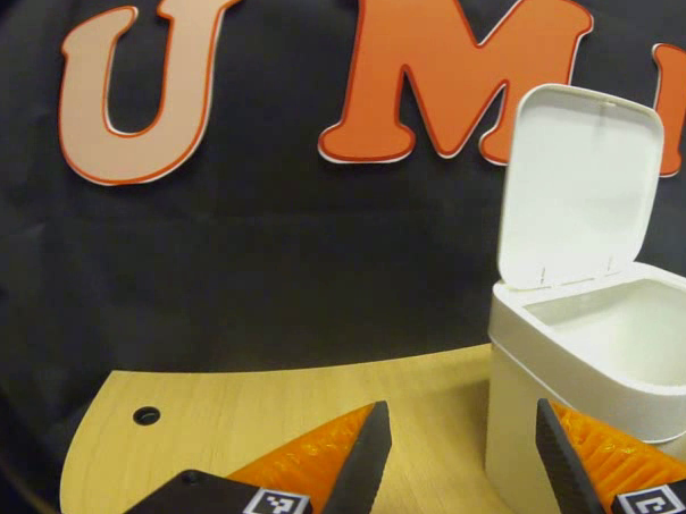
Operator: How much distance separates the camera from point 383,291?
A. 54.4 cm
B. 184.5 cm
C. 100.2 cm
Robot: A. 54.4 cm
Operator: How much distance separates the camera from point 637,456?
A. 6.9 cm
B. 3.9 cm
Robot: A. 6.9 cm
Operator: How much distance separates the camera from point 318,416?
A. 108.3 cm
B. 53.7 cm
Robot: B. 53.7 cm
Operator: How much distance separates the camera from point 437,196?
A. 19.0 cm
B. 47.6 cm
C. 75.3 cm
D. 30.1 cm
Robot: B. 47.6 cm
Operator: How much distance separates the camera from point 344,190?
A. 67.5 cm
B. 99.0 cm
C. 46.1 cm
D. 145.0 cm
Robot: C. 46.1 cm
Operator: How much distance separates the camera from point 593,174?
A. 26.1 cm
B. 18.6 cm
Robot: A. 26.1 cm
